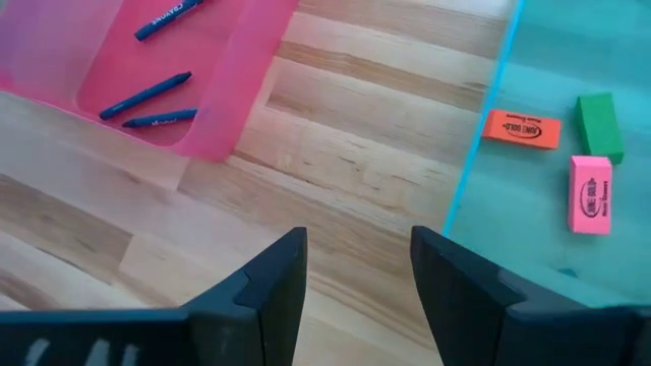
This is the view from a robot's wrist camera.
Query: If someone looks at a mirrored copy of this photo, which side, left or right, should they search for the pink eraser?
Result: left
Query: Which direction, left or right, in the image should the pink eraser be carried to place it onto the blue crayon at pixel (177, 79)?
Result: left
